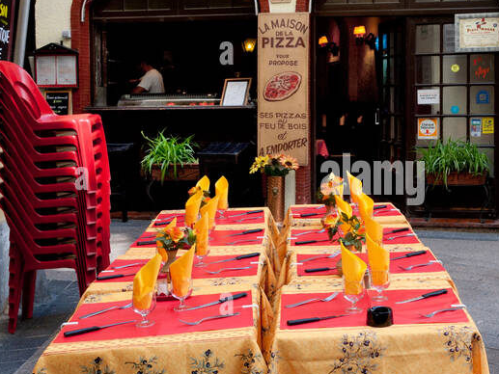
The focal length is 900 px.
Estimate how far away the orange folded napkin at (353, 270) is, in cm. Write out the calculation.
Edges: (342, 244), (345, 296)
Real size ≈ 19.6 cm
Size in the image = √((345 - 342)² + (296 - 244)²) = 52 px
Distance = focal length × real size / size in the image = 900 × 19.6 / 52 = 339.2 cm
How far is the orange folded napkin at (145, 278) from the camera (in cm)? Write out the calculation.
Edges: (156, 252), (143, 312)
Real size ≈ 21.9 cm
Size in the image = √((156 - 143)² + (312 - 252)²) = 61 px
Distance = focal length × real size / size in the image = 900 × 21.9 / 61 = 323.1 cm
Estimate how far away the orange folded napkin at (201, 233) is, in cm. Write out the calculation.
Edges: (201, 211), (201, 256)
Real size ≈ 21.4 cm
Size in the image = 256 - 211 = 45 px
Distance = focal length × real size / size in the image = 900 × 21.4 / 45 = 428.0 cm
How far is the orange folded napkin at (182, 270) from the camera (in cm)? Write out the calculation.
Edges: (186, 249), (182, 302)
Real size ≈ 20.3 cm
Size in the image = √((186 - 182)² + (302 - 249)²) = 53 px
Distance = focal length × real size / size in the image = 900 × 20.3 / 53 = 344.7 cm
